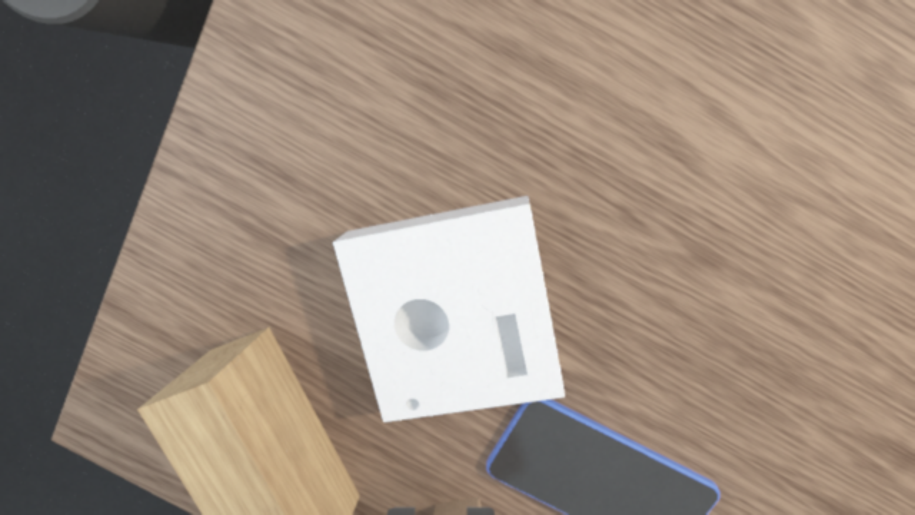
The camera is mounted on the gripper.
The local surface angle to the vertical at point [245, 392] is 0°.
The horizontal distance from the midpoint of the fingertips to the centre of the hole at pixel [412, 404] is 12.5cm.
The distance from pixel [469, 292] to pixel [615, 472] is 17.8cm.
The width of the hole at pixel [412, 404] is 0.9cm.
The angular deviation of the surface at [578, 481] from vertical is 90°.
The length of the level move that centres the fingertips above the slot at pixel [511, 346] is 7.0cm.
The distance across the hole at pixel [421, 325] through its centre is 3.7cm.
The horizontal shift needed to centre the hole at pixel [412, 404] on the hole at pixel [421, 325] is 5.8cm.
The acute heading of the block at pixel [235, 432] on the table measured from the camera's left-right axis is 67°.
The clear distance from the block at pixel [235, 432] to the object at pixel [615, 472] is 10.7cm.
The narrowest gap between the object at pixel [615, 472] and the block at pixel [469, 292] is 1.1cm.
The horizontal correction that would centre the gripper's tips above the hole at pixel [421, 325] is 7.2cm.
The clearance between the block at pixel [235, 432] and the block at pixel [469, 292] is 6.2cm.
